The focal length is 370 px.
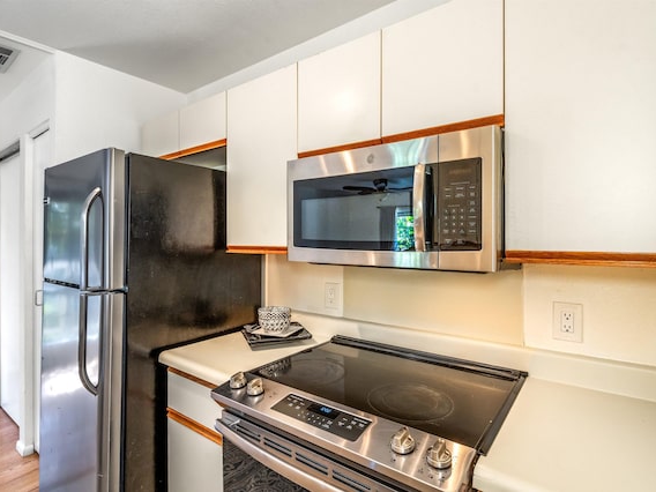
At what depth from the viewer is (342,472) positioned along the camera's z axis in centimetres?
86

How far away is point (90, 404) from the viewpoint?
138 cm

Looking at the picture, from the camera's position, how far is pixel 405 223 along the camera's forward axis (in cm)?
112

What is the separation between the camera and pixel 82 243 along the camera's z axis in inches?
55.4

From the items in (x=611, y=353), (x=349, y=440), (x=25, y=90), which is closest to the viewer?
(x=349, y=440)

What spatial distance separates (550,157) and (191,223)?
133 centimetres

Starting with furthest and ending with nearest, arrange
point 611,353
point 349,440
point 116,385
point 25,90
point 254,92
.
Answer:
point 25,90 → point 254,92 → point 116,385 → point 611,353 → point 349,440

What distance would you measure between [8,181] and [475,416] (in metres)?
3.42

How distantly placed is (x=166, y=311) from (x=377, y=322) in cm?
87

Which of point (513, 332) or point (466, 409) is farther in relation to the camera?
point (513, 332)

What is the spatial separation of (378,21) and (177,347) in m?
1.65

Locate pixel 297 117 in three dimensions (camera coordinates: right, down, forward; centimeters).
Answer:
(-12, -51, 146)

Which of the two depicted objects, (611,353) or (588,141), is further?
(611,353)

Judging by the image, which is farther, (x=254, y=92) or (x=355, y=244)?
(x=254, y=92)

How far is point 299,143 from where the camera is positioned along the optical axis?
1456 mm

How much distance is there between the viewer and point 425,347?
144 cm

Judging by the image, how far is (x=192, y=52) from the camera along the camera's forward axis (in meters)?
1.98

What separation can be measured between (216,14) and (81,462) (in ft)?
6.32

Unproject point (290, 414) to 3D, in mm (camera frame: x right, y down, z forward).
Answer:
(-102, 454, 1006)

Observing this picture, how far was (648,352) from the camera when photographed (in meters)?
1.07

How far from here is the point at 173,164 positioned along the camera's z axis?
5.05ft

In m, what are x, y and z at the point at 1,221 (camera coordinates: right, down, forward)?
(-2.52, -0.19, 2.87)

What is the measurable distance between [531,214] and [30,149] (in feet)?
8.80
